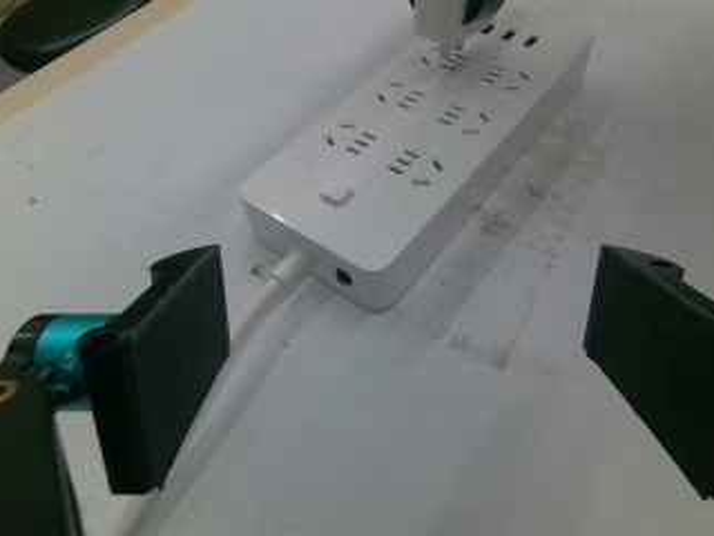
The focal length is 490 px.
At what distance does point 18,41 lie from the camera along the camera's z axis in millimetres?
939

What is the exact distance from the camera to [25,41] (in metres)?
0.94

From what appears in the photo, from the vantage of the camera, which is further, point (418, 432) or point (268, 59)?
point (268, 59)

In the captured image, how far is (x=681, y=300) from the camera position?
0.258 ft

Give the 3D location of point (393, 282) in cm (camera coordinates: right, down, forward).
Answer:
(1.6, 0.6, 20.4)

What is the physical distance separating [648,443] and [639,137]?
0.17m

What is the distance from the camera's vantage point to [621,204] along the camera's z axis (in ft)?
0.77

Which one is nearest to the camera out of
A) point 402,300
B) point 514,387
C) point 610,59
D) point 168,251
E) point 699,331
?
point 699,331

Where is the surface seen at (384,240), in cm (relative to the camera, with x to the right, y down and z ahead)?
(1.2, -1.1, 20.0)

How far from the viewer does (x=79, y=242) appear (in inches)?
10.19

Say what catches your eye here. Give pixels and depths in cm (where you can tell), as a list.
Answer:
- cord (259,302)
- charger (447,21)
- strip (427,135): 23.7 cm

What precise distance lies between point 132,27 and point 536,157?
351 mm

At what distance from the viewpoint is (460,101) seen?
0.821 ft

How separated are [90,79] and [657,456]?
1.362 ft

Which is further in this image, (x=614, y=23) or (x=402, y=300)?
(x=614, y=23)

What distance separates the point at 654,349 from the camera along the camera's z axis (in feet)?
0.28

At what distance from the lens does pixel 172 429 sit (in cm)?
7.9

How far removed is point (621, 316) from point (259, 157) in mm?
232
